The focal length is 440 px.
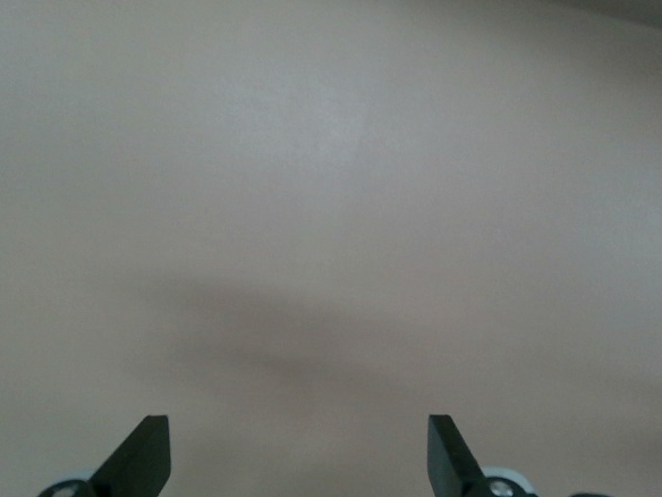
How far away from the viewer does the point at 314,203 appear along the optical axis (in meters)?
0.607

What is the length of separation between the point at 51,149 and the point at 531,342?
722 mm

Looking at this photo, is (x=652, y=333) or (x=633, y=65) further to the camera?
(x=652, y=333)

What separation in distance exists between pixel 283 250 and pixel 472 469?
512 millimetres

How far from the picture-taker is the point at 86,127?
1.911ft

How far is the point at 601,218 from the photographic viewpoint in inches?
24.57

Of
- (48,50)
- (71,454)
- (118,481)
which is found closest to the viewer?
(118,481)

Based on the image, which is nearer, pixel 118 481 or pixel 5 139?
pixel 118 481

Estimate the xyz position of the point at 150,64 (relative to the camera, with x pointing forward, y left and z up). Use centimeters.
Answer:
(57.7, 23.8, 24.3)

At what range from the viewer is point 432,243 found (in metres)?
0.618

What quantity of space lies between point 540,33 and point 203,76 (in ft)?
1.488

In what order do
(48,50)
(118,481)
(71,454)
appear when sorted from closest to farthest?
(118,481) < (48,50) < (71,454)

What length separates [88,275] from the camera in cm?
60.2

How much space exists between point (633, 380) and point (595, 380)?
0.058 metres

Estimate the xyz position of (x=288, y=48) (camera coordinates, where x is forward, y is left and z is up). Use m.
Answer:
(0.581, 0.056, 0.264)

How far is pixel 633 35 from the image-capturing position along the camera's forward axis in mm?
596

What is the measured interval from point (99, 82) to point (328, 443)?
593 mm

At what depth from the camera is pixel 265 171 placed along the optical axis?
600 millimetres

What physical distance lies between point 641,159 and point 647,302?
20.7 cm

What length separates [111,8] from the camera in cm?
56.6

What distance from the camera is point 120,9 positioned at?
56.7cm

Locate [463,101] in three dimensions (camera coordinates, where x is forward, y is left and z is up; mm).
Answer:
(598, -179, 199)

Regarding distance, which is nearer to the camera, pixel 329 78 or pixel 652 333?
pixel 329 78
